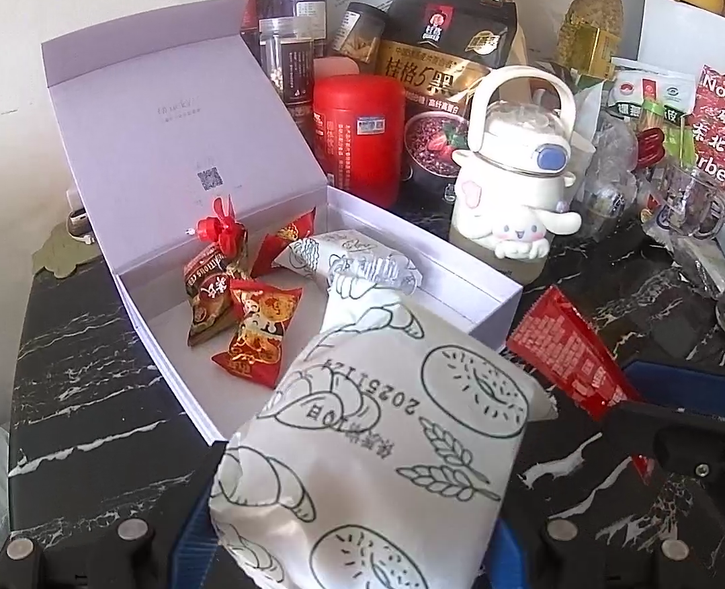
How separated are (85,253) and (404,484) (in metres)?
0.489

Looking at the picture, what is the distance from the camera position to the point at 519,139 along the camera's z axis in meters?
0.286

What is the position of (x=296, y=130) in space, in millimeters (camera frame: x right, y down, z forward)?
(-66, -171, 401)

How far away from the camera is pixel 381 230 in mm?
377

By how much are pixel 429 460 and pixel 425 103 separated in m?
0.456

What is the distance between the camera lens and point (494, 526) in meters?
0.076

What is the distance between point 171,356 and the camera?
0.964 ft

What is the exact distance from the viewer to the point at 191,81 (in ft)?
1.171

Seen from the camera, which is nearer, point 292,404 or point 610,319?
point 292,404

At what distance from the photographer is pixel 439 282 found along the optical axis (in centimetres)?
34.5

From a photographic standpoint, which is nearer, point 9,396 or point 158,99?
point 158,99

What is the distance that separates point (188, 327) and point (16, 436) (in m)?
0.178

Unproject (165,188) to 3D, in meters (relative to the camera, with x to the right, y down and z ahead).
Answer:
(-0.168, -0.095, 0.321)

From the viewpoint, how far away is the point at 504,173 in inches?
11.98

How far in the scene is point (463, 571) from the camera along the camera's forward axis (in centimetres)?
6.8

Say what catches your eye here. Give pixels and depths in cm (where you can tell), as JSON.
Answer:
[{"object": "open lilac gift box", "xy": [201, 390]}, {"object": "white bread packet", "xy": [383, 458], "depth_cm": 8.0}, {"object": "sachet", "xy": [571, 357], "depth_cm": 12.6}]

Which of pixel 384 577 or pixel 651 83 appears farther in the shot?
pixel 651 83

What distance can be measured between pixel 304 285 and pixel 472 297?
0.478 ft
